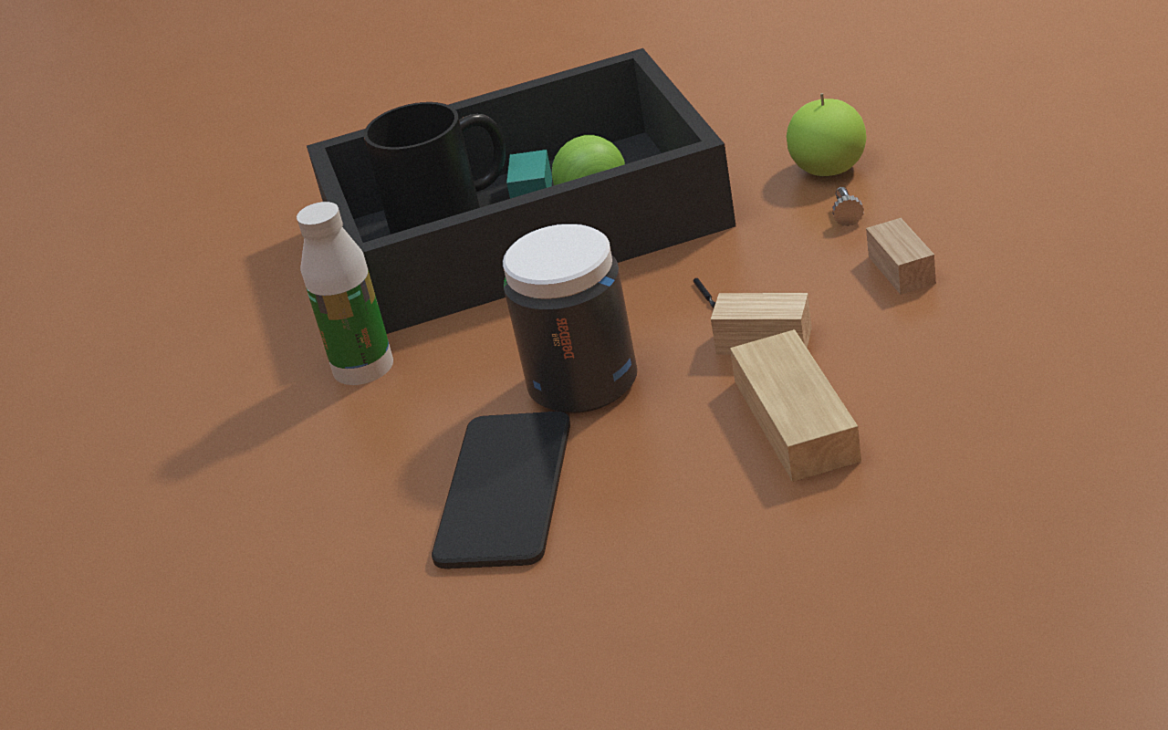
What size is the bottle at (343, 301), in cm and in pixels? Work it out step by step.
Physical size ≈ 14.1 cm
Edges: (314, 203), (368, 381)
Apparent size = √((368 - 314)² + (381 - 203)²) = 186 px
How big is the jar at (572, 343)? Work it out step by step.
Physical size ≈ 12.9 cm
Edges: (551, 227), (585, 410)
Apparent size = √((585 - 551)² + (410 - 227)²) = 186 px
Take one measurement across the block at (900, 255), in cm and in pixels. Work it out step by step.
Physical size ≈ 3.7 cm
Edges: (881, 272), (920, 239)
Apparent size = √((920 - 881)² + (272 - 239)²) = 51 px
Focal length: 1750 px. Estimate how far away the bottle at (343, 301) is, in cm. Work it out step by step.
Depth = focal length · physical size / apparent size = 1750 · 14.1 / 186 = 132.7 cm
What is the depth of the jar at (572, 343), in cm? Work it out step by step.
Depth = focal length · physical size / apparent size = 1750 · 12.9 / 186 = 121.4 cm
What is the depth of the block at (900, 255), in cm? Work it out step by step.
Depth = focal length · physical size / apparent size = 1750 · 3.7 / 51 = 127.0 cm
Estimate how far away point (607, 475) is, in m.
1.163
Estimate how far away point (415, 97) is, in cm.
168.0
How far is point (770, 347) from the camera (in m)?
1.199
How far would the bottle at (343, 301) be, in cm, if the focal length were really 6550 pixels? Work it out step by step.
Depth = focal length · physical size / apparent size = 6550 · 14.1 / 186 = 496.5 cm
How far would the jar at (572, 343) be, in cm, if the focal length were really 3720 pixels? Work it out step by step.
Depth = focal length · physical size / apparent size = 3720 · 12.9 / 186 = 258.0 cm
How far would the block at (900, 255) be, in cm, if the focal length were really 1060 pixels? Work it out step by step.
Depth = focal length · physical size / apparent size = 1060 · 3.7 / 51 = 76.9 cm
